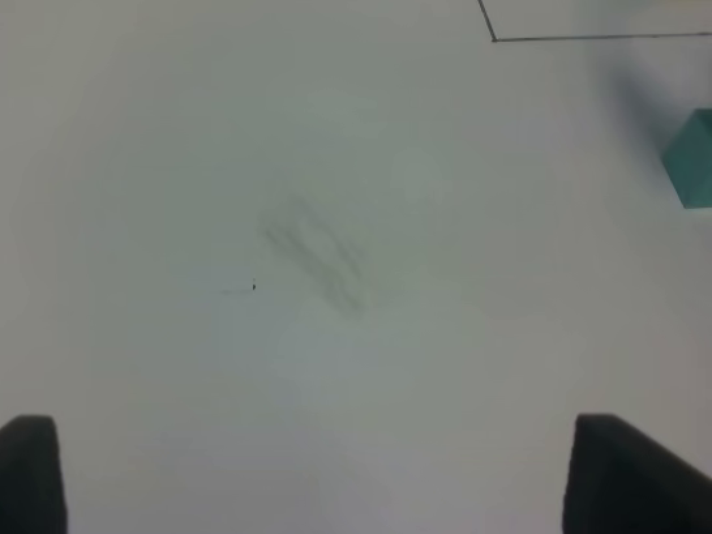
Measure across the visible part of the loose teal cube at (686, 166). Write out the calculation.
Real span ≈ 4.8 cm
Endpoints: (686, 120), (686, 208)
Apparent span = 208 - 120 = 88 px
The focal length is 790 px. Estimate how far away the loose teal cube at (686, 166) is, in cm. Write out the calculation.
Depth = focal length · real span / apparent span = 790 · 4.8 / 88 = 43.1 cm
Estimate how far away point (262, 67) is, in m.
0.49
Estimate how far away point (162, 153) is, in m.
0.45
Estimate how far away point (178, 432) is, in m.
0.36
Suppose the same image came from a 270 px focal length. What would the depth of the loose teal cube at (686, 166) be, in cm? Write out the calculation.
Depth = focal length · real span / apparent span = 270 · 4.8 / 88 = 14.7 cm
